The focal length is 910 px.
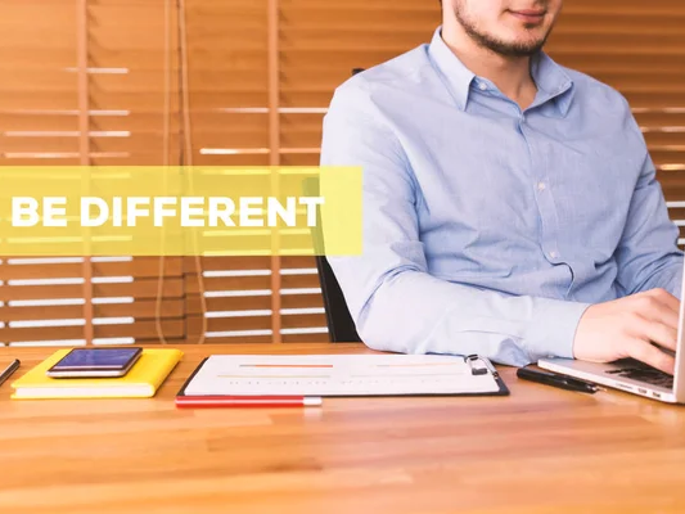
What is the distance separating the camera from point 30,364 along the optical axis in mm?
1147

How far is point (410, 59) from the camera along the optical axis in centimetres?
168

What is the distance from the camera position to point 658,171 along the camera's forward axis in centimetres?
280

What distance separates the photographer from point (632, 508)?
66 centimetres

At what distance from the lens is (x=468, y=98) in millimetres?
1609

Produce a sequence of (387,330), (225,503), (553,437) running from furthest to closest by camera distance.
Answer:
(387,330)
(553,437)
(225,503)

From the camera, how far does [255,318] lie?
2628mm

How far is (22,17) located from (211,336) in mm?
1000

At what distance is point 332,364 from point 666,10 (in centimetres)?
211

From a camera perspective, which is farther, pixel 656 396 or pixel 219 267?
pixel 219 267

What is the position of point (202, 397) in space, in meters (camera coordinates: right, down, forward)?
(-0.15, 0.15, 0.95)

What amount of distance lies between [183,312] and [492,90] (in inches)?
50.7

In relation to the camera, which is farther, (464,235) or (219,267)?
(219,267)

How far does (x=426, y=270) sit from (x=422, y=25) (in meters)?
1.36

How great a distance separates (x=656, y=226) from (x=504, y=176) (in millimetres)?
352

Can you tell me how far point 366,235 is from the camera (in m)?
1.41

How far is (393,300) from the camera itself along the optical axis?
1298 millimetres

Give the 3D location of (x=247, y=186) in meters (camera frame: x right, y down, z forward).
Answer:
(-0.27, -0.20, 2.57)

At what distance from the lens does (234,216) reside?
2.59 metres

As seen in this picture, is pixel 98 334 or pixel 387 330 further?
pixel 98 334

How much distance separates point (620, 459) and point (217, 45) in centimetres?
200

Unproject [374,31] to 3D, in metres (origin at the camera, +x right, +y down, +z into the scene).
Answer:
(0.09, -0.64, 2.59)

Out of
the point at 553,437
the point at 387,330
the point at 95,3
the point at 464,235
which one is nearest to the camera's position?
the point at 553,437
